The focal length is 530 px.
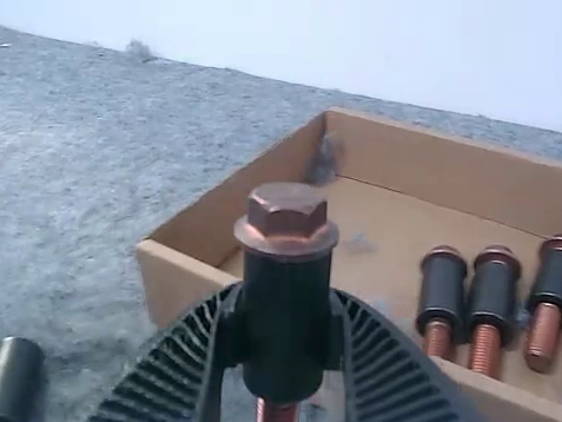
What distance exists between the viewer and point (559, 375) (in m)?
0.191

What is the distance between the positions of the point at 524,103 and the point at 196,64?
0.936 ft

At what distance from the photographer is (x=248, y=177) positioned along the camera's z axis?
0.817 feet

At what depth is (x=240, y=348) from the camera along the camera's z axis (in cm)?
11.7

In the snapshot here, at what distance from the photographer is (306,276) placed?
0.106 metres

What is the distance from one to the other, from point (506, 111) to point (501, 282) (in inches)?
8.38

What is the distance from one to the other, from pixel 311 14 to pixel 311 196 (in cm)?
34.0

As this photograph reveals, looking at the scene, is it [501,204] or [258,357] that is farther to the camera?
[501,204]

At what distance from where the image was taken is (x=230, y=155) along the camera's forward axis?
0.338 metres

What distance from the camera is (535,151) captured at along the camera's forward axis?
1.116 ft

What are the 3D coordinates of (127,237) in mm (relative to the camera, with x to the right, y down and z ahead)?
(-74, 13, 265)

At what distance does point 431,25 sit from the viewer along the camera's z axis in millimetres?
372

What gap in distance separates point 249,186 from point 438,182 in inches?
3.99

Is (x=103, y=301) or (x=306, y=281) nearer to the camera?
(x=306, y=281)

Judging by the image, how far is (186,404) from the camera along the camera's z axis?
0.286 feet

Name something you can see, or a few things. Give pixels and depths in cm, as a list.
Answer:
- sleeve (2, 387): 18.4 cm
- box (462, 180): 26.8 cm

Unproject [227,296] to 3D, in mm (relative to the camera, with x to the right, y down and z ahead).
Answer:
(-12, 19, 119)

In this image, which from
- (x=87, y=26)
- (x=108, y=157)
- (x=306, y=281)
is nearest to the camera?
(x=306, y=281)
